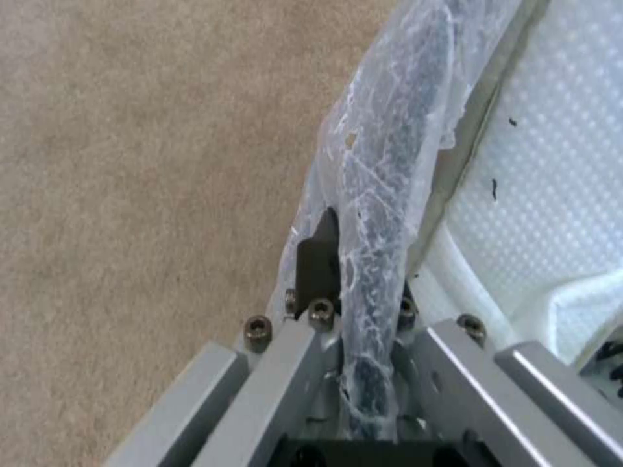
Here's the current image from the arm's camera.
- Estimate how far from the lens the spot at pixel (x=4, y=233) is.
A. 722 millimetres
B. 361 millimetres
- B. 361 millimetres
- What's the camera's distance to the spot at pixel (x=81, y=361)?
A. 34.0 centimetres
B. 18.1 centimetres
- A. 34.0 centimetres
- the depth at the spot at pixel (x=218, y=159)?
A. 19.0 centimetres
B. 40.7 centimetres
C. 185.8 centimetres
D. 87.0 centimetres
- B. 40.7 centimetres
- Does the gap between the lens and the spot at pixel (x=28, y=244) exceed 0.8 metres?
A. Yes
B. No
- B. No
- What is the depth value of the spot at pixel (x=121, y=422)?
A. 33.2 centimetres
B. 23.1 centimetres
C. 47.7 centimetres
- A. 33.2 centimetres
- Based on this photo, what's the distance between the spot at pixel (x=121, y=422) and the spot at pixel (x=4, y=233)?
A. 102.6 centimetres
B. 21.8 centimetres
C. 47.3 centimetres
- B. 21.8 centimetres
